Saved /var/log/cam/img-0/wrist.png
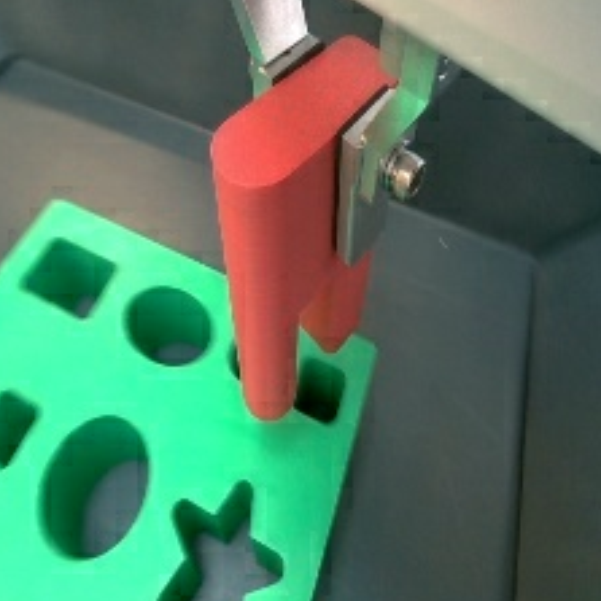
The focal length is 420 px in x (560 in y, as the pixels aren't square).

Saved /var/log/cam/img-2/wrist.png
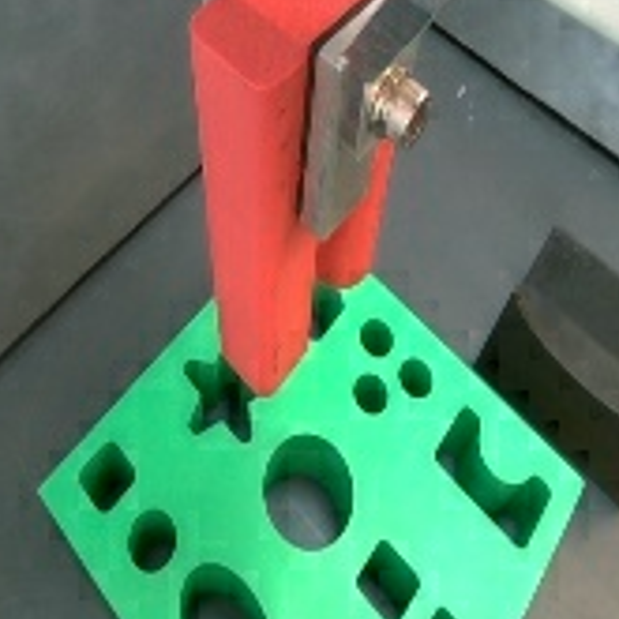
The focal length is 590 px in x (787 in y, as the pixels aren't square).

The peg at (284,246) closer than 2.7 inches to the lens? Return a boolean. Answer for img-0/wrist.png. false
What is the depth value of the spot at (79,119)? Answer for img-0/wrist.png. About 15.9 inches.
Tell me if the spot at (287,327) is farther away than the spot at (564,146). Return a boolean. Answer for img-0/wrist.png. false
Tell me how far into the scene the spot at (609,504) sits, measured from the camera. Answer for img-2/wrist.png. 16.7 inches.
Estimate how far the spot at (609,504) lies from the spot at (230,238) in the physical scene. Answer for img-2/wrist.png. It's about 14.5 inches.
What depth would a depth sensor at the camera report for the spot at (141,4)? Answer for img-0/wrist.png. 13.6 inches from the camera.
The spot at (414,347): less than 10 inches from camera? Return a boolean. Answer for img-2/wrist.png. false
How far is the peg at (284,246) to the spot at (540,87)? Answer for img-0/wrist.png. Roughly 2.7 inches.
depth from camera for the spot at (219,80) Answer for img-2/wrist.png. About 4.8 inches.
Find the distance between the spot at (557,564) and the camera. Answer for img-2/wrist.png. Roughly 15.8 inches from the viewpoint.
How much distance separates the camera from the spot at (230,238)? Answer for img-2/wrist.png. I'd estimate 6.0 inches.
